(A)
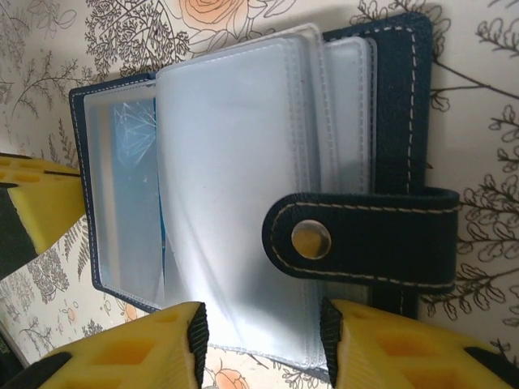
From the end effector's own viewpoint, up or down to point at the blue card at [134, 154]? up
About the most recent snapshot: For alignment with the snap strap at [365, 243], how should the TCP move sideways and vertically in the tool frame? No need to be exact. right: 2 cm, up: 3 cm
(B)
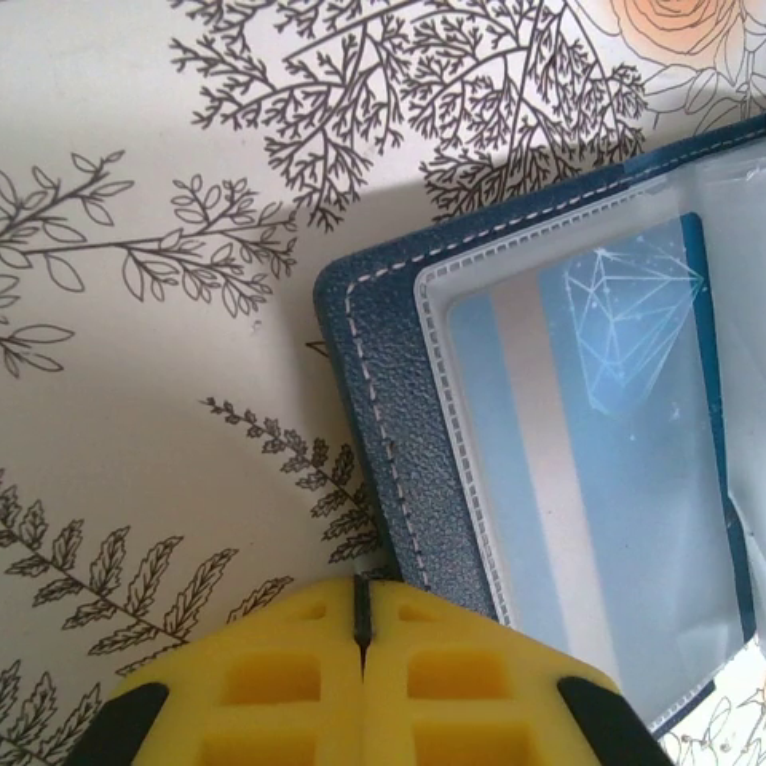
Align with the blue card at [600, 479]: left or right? right
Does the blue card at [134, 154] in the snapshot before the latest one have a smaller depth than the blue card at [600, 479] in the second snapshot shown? no
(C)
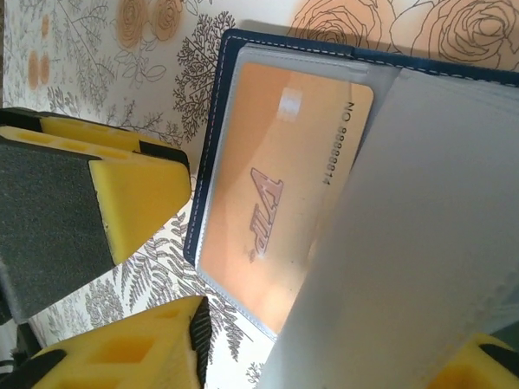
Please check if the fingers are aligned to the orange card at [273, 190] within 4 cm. yes
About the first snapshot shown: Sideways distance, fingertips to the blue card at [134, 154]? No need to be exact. left: 5 cm
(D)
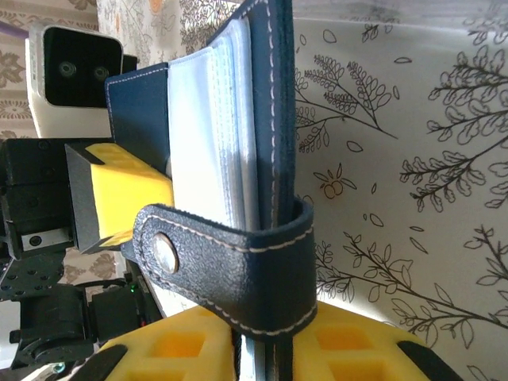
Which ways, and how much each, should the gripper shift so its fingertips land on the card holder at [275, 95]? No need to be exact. right: 0 cm, up: 6 cm, back: 0 cm
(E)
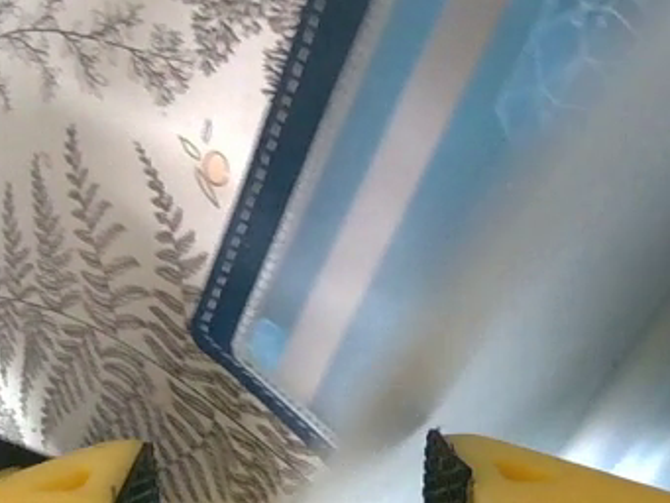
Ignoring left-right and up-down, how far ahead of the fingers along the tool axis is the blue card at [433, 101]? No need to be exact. 4 cm
